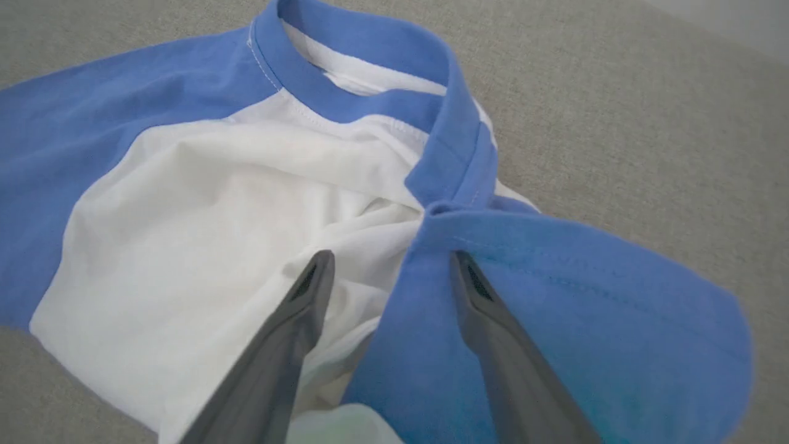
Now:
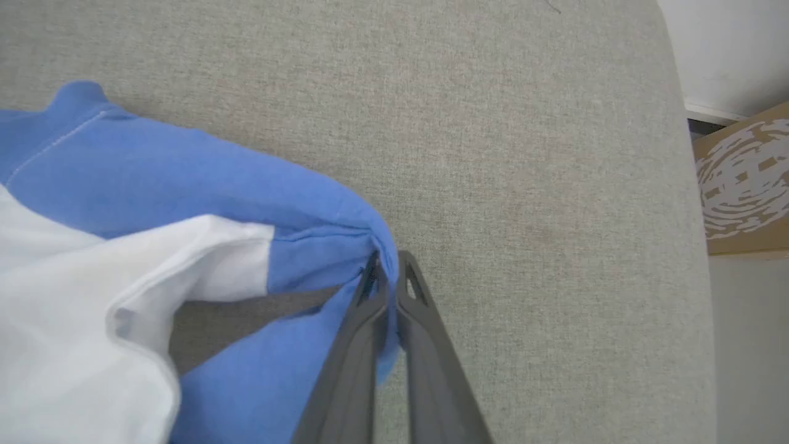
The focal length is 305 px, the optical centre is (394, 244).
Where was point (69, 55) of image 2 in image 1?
[557, 102]
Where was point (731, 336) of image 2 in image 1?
out of view
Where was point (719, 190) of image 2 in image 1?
out of view
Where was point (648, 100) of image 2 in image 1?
out of view
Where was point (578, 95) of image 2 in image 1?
out of view
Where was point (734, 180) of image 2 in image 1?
out of view
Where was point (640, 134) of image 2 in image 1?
out of view
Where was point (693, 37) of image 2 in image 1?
out of view
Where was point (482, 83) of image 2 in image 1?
out of view
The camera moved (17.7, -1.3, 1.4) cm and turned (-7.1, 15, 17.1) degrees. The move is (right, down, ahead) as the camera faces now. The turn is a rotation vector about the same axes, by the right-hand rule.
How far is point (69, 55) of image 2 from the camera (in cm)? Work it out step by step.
In image 1: (557, 102)
Lens distortion: too large to triangulate
Depth by eye ~ 14.1 cm
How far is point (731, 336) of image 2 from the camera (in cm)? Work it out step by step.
In image 1: out of view, so can't triangulate
Depth by eye ~ 53.2 cm
